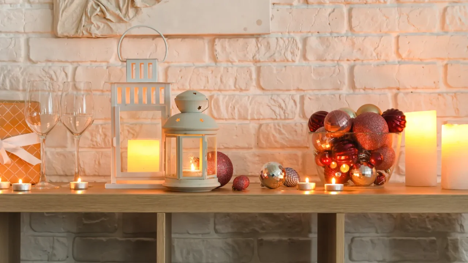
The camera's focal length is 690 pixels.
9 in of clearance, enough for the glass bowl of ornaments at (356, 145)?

yep

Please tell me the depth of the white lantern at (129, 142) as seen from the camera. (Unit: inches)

58.3 in

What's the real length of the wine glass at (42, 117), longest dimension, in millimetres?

231 mm

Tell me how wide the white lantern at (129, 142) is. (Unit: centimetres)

10.9 cm

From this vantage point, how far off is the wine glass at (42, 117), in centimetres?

148.2 cm

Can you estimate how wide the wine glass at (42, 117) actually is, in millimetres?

70 mm

